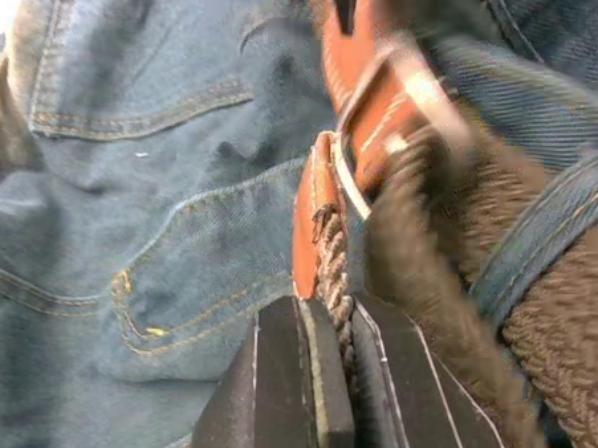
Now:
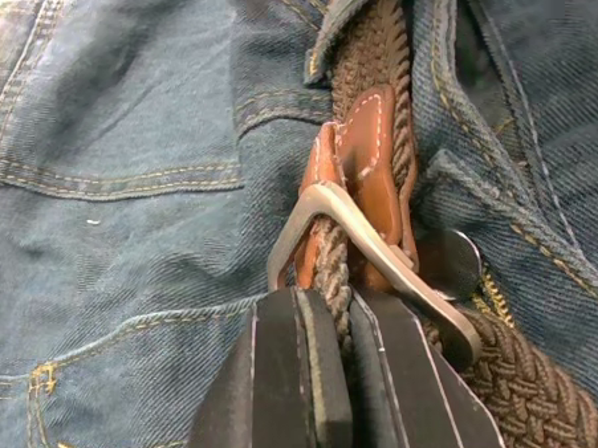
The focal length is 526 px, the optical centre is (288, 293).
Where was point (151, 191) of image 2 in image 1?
[187, 115]
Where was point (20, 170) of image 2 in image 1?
[71, 122]
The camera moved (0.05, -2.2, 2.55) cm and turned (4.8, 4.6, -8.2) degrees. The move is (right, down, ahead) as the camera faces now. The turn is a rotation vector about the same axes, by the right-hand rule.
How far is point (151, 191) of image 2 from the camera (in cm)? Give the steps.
Match in image 1: (187, 115)
Lens distortion: small
Without the rotation = (187, 115) rotated by (-4.8, -4.6, 8.2) degrees = (169, 145)
Disparity in y = 145 - 191 = -46 px
Pixels from centre = 145 - 293 = -148 px
Depth = (focal length * move down - pixels from centre * move ahead) / disparity = (526 * (-2.2) - (-148) * 2.55) / (-46) = (-1157.2 - (-377.4)) / (-46) = -779.8 / (-46) = 17.0 cm
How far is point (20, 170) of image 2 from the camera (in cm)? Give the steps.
Match in image 1: (71, 122)
Lens distortion: small
Without the rotation = (71, 122) rotated by (-4.8, -4.6, 8.2) degrees = (51, 132)
Disparity in y = 132 - 170 = -38 px
Pixels from centre = 132 - 293 = -161 px
Depth = (focal length * move down - pixels from centre * move ahead) / disparity = (526 * (-2.2) - (-161) * 2.55) / (-38) = (-1157.2 - (-410.55)) / (-38) = -746.65 / (-38) = 19.6 cm
